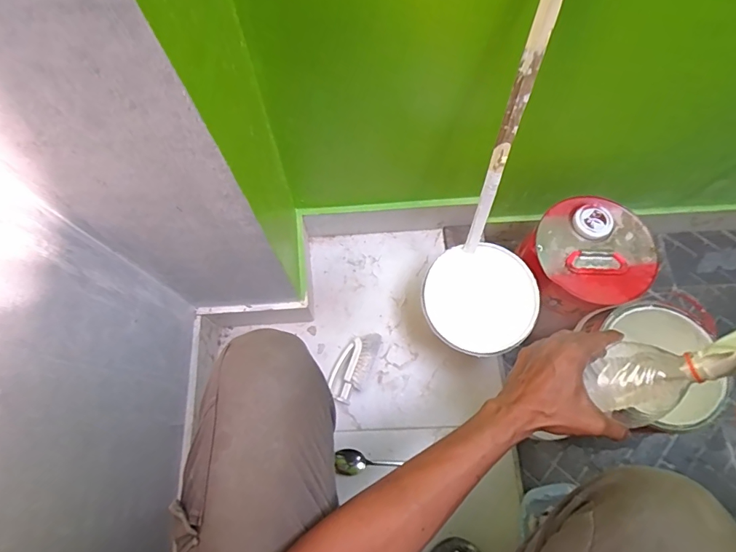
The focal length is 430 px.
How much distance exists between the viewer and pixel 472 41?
45.1cm

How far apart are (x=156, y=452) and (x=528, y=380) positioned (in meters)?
0.442

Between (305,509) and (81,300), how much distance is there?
0.284 metres

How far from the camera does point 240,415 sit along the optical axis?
385mm

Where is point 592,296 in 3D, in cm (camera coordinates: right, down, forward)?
(32.1, 2.9, 63.1)

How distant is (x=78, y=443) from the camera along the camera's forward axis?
14.70 inches

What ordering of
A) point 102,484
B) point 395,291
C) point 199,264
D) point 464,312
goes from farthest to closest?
point 395,291
point 464,312
point 199,264
point 102,484

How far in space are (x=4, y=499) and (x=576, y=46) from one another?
62.4 cm

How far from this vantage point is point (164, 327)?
56.1 cm

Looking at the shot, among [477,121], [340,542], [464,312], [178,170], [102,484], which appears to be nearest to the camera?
[178,170]

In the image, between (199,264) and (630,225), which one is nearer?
(199,264)

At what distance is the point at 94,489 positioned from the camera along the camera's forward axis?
15.55 inches

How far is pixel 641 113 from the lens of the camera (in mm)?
563

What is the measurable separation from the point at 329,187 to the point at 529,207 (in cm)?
36.6

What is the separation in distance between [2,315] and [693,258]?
3.579 feet

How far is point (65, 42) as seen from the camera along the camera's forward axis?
205 mm

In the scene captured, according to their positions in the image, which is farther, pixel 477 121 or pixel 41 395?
pixel 477 121

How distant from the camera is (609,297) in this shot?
0.629 m

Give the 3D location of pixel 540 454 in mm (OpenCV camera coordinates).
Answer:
(299, 312, 760)

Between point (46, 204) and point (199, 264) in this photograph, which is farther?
point (199, 264)

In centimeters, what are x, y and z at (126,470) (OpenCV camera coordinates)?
(-26.0, 20.8, 44.7)

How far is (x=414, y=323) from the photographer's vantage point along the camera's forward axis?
76.1 centimetres

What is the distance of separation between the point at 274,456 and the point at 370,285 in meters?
0.441
